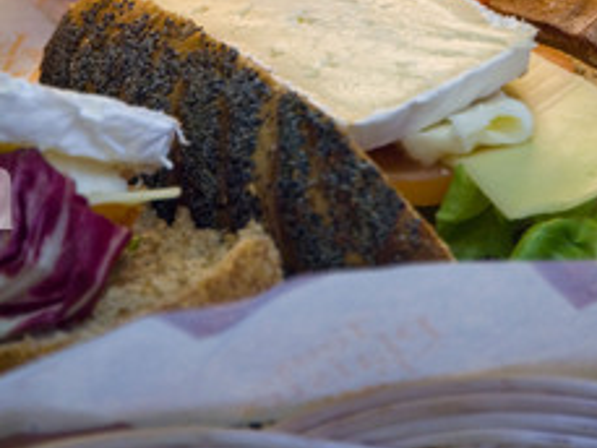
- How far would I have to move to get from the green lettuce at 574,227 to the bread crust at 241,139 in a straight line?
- 68mm
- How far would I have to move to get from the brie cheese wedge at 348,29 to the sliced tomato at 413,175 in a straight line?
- 39mm
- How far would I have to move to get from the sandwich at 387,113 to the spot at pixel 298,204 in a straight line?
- 25mm
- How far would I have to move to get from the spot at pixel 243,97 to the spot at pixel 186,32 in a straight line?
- 26mm
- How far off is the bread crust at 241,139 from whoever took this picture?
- 499mm
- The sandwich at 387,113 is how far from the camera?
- 493mm
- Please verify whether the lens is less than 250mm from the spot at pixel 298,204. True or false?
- false
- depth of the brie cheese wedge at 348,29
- 525mm
